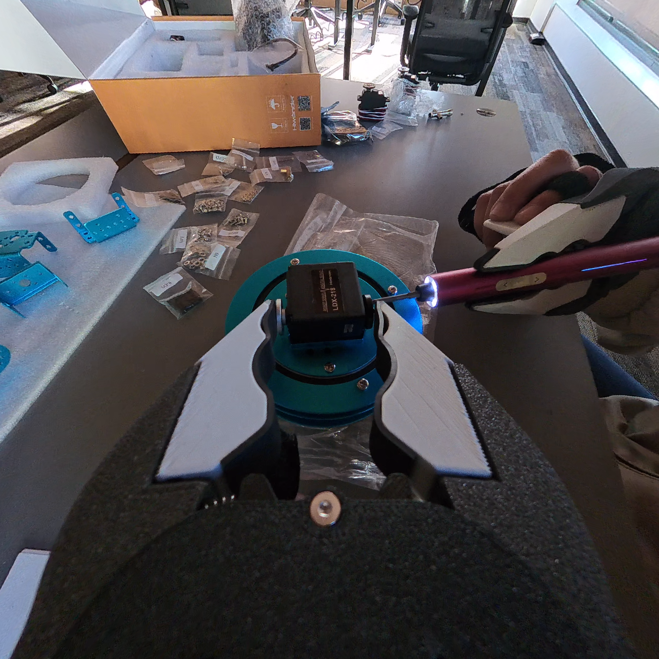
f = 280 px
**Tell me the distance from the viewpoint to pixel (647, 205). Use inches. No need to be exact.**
7 in

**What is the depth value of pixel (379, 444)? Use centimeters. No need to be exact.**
7 cm

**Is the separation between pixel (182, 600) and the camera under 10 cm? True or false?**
true

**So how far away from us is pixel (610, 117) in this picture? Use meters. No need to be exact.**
2.07 m

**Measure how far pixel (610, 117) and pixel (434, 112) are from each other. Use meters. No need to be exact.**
2.75 m

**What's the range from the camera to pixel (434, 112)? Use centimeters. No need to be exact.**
50 cm

